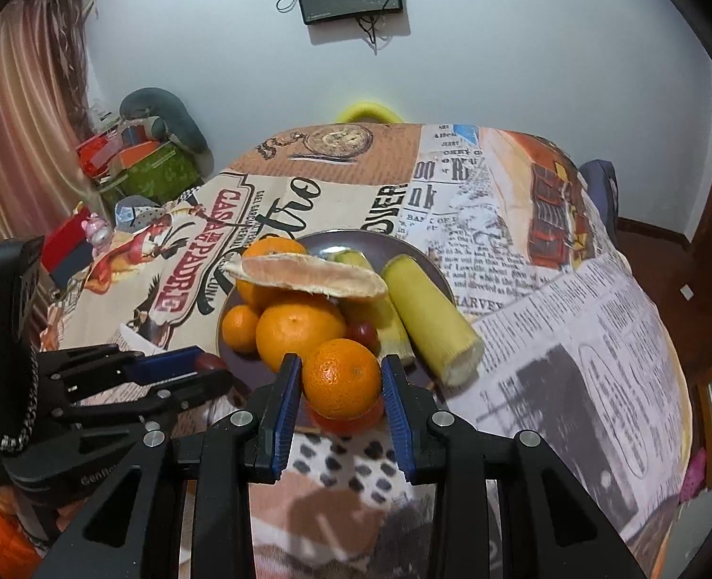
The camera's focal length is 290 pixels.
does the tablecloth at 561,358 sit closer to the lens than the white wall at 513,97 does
yes
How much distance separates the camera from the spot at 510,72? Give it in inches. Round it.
That's 33 in.
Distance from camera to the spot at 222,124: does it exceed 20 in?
yes
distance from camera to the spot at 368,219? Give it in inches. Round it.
Approximately 14 in.
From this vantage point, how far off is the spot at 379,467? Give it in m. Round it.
0.16 m, roughly.
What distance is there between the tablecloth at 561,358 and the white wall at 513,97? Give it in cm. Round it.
They're about 122 cm apart.
